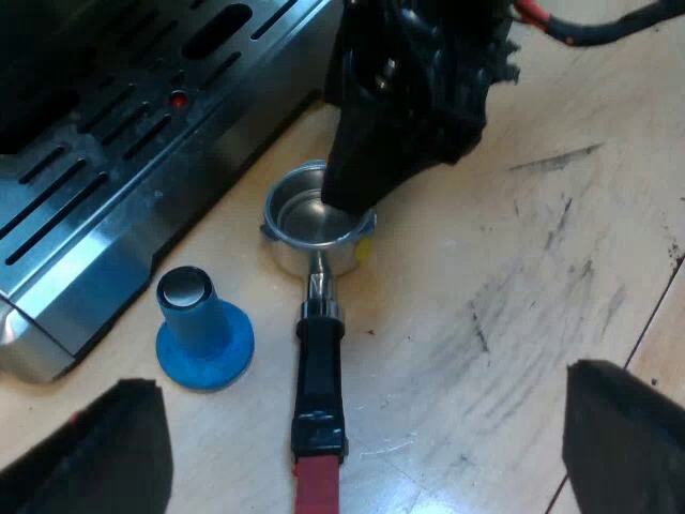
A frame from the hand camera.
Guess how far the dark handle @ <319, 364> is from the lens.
32.3cm
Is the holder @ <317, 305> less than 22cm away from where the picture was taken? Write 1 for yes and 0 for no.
0
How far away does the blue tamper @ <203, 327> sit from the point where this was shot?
30.4cm
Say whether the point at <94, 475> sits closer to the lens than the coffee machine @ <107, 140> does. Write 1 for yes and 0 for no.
1
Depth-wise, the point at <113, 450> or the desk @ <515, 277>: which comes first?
the point at <113, 450>
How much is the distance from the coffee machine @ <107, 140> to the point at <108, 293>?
8.3cm
